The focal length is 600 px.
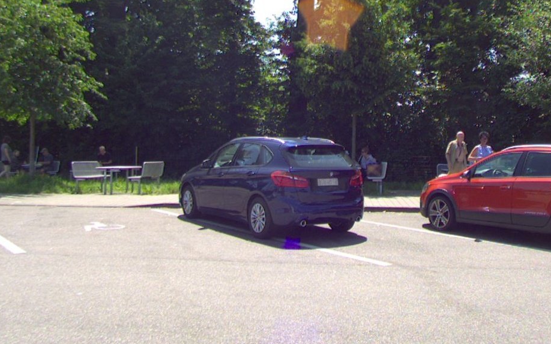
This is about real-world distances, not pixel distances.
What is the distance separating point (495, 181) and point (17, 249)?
23.4ft

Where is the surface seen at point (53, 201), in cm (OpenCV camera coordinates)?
(-524, 66, 1421)

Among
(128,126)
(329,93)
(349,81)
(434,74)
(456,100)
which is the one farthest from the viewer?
(434,74)

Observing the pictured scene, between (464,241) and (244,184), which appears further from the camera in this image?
(244,184)

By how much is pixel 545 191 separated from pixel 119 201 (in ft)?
31.0

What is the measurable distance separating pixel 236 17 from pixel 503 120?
1242 centimetres

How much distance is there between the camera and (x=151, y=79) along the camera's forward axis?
1205 inches

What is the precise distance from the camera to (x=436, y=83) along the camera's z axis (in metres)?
27.4

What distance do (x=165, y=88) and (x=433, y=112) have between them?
11891 millimetres

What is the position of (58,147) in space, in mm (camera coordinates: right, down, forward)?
(-10817, -1183, 29966)

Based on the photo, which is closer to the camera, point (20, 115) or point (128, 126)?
point (20, 115)

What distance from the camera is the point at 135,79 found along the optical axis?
25.5m

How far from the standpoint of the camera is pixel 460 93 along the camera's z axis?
24.9 m

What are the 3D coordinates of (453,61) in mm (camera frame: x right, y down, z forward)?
(7302, -4373, 24087)

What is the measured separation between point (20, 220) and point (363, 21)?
11.3m

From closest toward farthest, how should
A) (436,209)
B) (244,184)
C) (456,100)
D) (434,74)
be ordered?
(244,184) < (436,209) < (456,100) < (434,74)

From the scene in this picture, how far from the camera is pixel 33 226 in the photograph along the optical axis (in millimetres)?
10359

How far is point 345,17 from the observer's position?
17.9 meters

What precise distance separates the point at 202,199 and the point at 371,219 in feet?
10.6

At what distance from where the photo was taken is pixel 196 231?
9876 mm

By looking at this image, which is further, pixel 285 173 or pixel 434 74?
pixel 434 74

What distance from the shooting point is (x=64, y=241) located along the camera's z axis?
348 inches

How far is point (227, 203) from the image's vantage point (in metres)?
10.2
